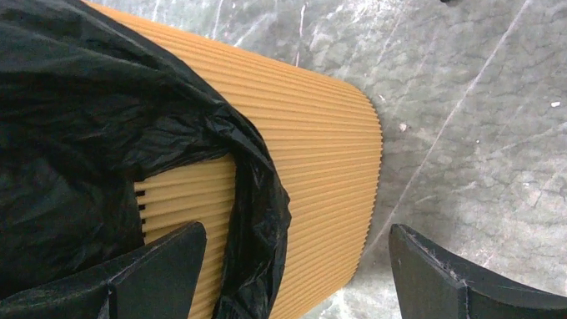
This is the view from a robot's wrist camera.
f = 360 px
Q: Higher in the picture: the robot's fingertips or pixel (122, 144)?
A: Pixel (122, 144).
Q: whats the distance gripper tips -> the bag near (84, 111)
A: 3.4 in.
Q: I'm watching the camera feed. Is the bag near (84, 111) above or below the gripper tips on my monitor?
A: Above.
